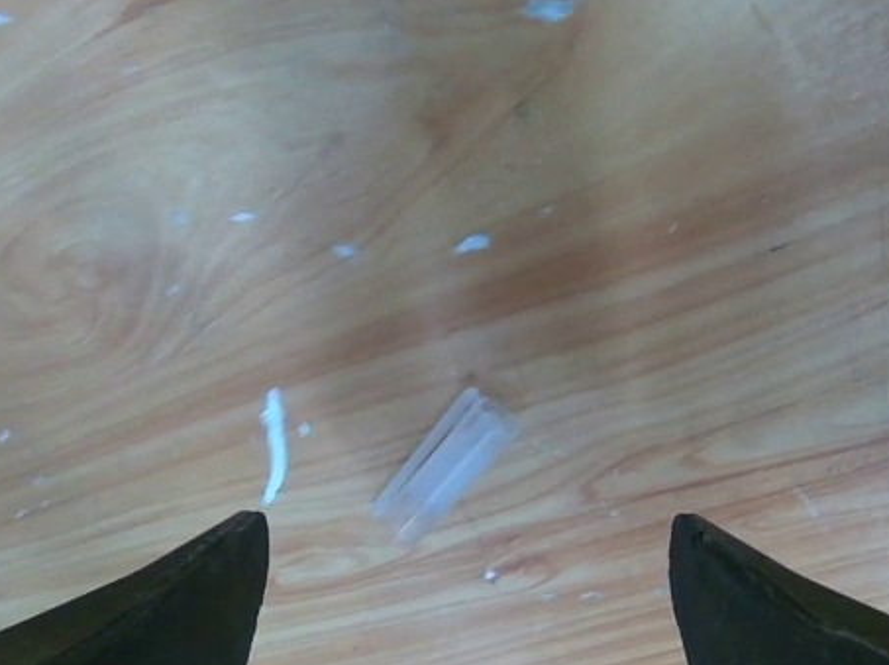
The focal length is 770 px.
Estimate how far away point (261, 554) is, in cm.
14.7
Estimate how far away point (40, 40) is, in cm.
14.0
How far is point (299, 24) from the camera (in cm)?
13.2
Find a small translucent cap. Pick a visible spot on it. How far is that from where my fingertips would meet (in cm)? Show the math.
Where the fingertips would meet: pixel (440, 532), depth: about 14.9 cm
Small translucent cap: pixel (475, 428), depth: about 17.1 cm
Ahead = object depth - fingertip depth = 17.1 - 14.9 = 2.2 cm
Right of the fingertips: about 0.7 cm
Down from the fingertips: about -2.0 cm
Straight-line distance = sqrt(ahead^2 + right^2 + down^2) = sqrt(2.2^2 + 0.7^2 + (-2.0)^2) = 3.1 cm
